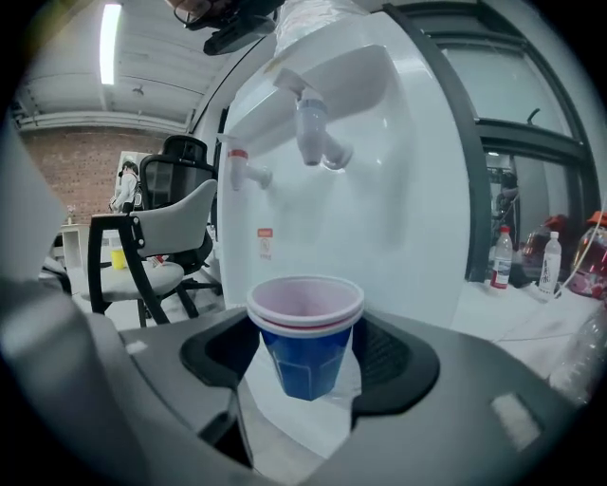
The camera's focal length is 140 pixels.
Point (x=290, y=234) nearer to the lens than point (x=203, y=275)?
Yes.
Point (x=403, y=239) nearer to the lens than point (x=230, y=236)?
Yes.
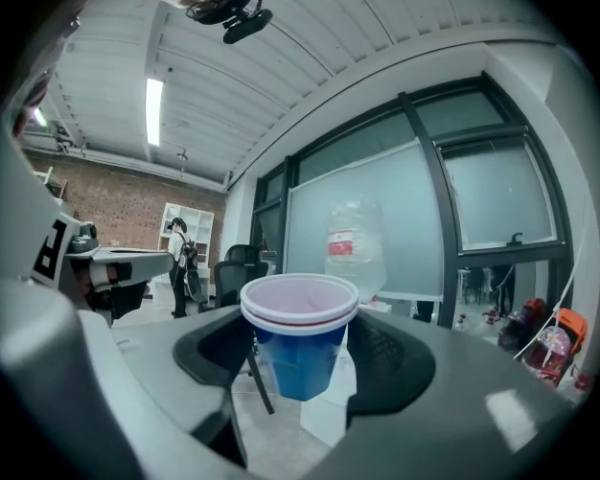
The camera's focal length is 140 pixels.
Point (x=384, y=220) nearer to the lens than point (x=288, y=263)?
Yes.
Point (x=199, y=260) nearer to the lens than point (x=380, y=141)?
No.
